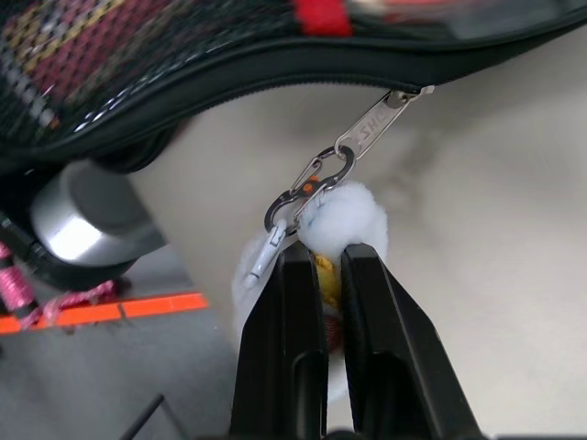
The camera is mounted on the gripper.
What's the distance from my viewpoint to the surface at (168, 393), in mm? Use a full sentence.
Along the camera's viewing axis, the surface at (168, 393) is 936 millimeters out.
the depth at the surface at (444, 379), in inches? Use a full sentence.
The range from the camera to the surface at (444, 379) is 2.3 inches.
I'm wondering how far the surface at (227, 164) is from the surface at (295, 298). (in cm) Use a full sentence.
The straight-line distance between the surface at (295, 298) and the surface at (227, 164) is 8.7 centimeters.
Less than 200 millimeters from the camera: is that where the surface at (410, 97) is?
Yep.
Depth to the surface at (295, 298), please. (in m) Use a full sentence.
From the lens, the surface at (295, 298) is about 0.069 meters away.
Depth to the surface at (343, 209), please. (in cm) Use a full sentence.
The camera is separated from the surface at (343, 209) by 9.1 centimeters.
